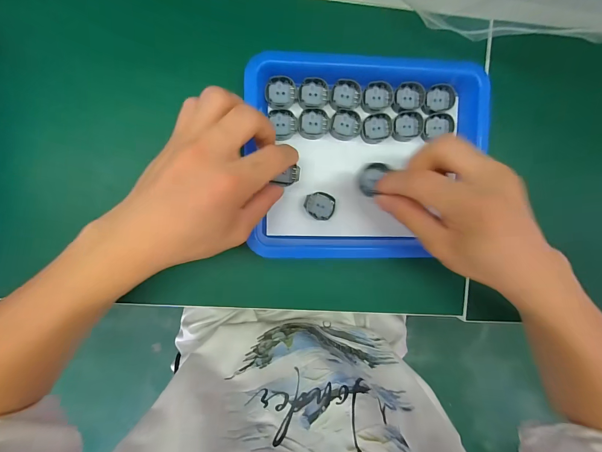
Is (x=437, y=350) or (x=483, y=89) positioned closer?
(x=483, y=89)

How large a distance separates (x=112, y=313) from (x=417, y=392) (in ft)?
3.286

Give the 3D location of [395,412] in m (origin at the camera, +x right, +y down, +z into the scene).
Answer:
(0.088, 0.174, 0.270)

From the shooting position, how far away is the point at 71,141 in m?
0.382

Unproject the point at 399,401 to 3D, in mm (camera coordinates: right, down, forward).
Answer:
(98, 174, 288)

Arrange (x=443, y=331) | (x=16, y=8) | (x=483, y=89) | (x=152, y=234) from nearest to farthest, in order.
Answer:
(x=152, y=234) < (x=483, y=89) < (x=16, y=8) < (x=443, y=331)

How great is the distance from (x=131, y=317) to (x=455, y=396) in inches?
45.14

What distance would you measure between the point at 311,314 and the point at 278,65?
10.93 inches

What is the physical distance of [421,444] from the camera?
24.3 cm

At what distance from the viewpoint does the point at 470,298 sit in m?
0.293

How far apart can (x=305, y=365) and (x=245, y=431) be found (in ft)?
0.244

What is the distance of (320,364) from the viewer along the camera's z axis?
0.892 feet

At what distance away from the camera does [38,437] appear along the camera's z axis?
0.723 ft

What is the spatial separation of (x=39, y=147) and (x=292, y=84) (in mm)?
329

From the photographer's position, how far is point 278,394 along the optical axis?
258mm

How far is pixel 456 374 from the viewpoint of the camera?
39.90 inches

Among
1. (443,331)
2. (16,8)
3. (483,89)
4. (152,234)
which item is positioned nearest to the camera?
(152,234)

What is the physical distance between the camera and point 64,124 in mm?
372

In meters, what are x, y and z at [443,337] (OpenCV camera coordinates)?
(0.519, 0.406, 1.060)

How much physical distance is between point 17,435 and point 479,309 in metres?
0.394

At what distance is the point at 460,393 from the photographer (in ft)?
3.286

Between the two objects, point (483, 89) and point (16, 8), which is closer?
point (483, 89)

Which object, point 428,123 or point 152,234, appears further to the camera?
point 428,123
